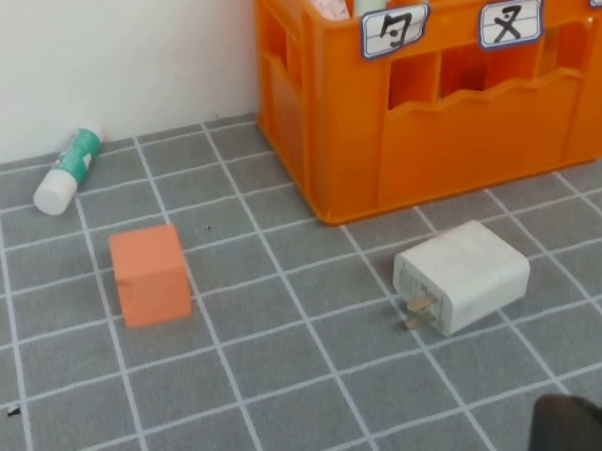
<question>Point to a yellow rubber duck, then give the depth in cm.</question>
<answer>No yellow rubber duck in this image.</answer>
